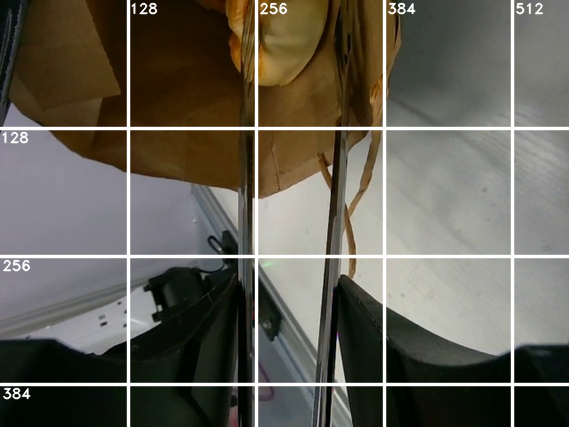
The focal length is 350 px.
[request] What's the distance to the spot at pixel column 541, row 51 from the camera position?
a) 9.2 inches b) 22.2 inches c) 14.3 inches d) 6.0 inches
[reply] d)
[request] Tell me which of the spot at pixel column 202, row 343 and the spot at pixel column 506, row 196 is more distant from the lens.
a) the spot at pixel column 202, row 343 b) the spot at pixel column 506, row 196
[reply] b)
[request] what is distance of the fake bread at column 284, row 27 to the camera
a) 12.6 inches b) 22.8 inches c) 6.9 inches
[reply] c)
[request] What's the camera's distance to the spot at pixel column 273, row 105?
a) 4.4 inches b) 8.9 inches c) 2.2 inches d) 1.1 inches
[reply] b)
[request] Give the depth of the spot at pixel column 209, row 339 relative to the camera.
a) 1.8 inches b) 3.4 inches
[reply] b)
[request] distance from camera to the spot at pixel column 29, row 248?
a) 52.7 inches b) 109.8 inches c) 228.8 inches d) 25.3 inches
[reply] d)
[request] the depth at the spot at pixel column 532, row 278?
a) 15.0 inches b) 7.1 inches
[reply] b)
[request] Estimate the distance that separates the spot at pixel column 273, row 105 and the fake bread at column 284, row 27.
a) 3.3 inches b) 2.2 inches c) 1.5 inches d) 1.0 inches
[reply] b)
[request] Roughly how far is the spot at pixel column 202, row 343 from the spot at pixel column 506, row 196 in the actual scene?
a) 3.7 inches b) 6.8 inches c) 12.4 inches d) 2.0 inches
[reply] b)
